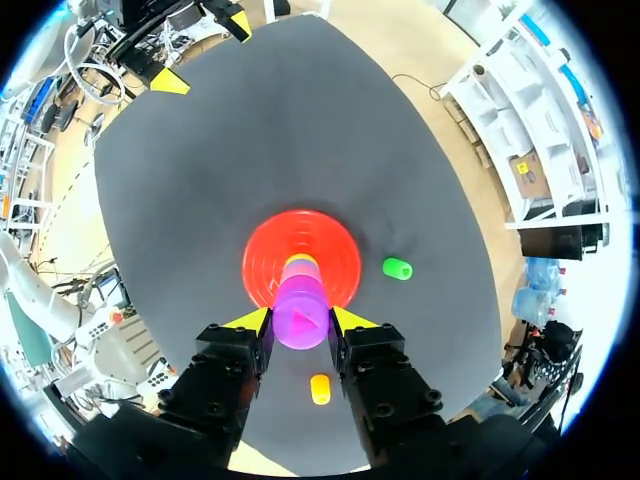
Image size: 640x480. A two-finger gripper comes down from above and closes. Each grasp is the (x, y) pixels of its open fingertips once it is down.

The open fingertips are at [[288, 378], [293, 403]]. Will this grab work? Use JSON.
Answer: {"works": false, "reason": "misses"}

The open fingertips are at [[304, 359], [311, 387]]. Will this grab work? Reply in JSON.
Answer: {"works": false, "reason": "finger_hits_object"}

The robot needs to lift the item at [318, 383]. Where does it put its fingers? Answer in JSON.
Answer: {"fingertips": [[307, 383], [332, 392]]}

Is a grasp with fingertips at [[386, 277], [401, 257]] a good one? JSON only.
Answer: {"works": true}

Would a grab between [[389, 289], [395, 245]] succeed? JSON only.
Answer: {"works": true}

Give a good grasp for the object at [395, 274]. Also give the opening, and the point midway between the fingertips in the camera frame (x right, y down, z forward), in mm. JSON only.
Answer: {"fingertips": [[389, 283], [399, 253]], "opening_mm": 47, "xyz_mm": [129, 51, 292]}

